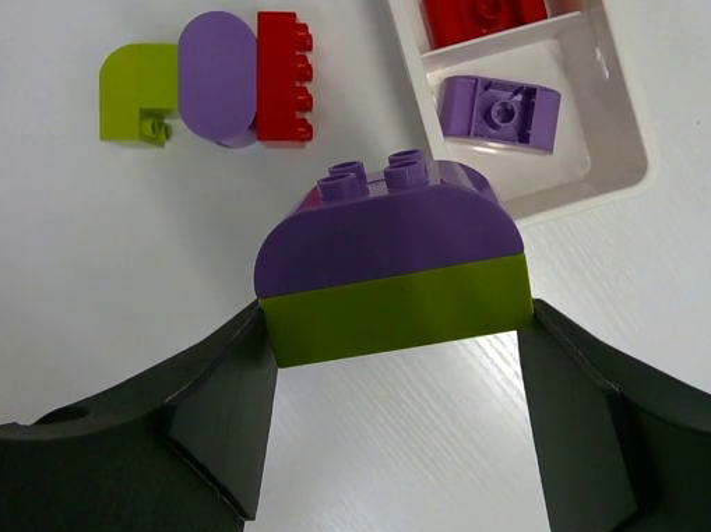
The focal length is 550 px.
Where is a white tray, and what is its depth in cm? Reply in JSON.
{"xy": [566, 52], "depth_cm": 29.1}
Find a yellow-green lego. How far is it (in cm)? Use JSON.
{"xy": [138, 76], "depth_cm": 26.4}
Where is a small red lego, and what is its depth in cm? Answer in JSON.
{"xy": [471, 7], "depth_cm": 27.7}
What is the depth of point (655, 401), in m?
0.077
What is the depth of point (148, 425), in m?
0.070
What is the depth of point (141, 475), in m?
0.067
